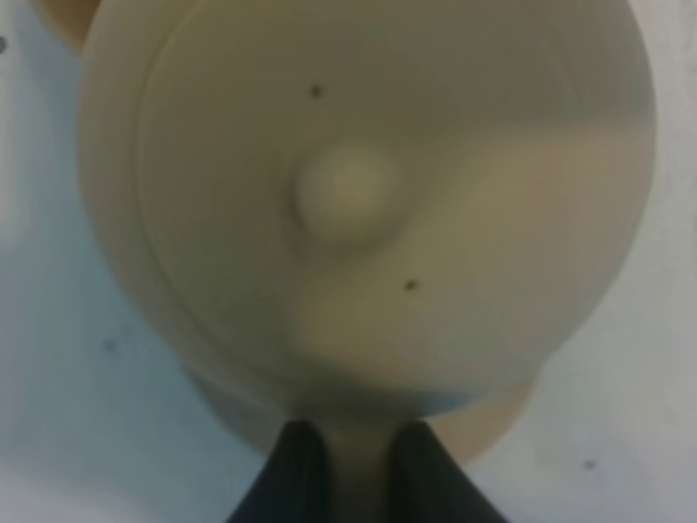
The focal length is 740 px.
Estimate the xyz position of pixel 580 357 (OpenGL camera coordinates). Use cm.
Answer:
(6.6, -2.7, -21.4)

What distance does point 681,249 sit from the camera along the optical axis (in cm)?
20.2

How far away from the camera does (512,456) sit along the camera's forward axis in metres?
0.23

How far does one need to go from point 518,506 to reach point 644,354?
0.06 metres

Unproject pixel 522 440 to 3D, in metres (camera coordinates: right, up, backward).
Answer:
(0.051, -0.053, -0.223)

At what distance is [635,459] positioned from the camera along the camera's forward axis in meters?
0.22

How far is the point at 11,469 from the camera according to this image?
0.812ft

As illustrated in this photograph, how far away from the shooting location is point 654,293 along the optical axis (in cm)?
20.7

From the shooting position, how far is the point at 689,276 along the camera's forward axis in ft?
0.67

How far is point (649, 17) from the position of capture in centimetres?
18.5

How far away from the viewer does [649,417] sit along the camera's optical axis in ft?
0.72

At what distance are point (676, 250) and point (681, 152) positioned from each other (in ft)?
0.09

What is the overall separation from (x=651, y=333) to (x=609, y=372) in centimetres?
1.6

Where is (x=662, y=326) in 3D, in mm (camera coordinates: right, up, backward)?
(86, -18, -209)

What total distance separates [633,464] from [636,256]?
0.07m

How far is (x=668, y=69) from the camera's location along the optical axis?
0.617 ft

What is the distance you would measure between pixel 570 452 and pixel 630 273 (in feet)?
0.19
